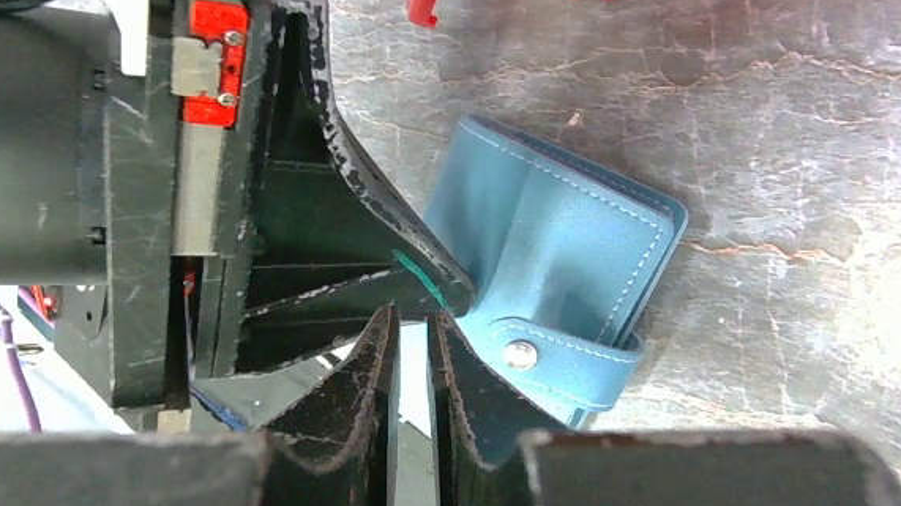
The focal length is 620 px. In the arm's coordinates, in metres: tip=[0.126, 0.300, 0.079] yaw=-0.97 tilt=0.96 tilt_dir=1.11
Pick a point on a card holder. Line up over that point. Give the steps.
Card holder: at (565, 243)
Going straight down, the gripper lands at: (505, 293)
Gap right in the image ~ 0.019 m
Gap up in the image ~ 0.017 m
Image right, in the arm's axes = (cos(yaw), sin(yaw)) = (cos(-0.97), sin(-0.97)) = (0.565, -0.825)
Image up, in the arm's axes = (-sin(yaw), cos(yaw)) = (0.825, 0.565)
Move = gap right * image right + gap up * image up = 0.019 * (0.565, -0.825) + 0.017 * (0.825, 0.565) = (0.025, -0.006) m
New position = tip + move = (0.126, 0.300) + (0.025, -0.006) = (0.151, 0.294) m
Distance to move = sqrt(0.025**2 + (-0.006)**2) = 0.026 m
Already lined up (within 0.02 m)? 0.026 >= 0.02, so no
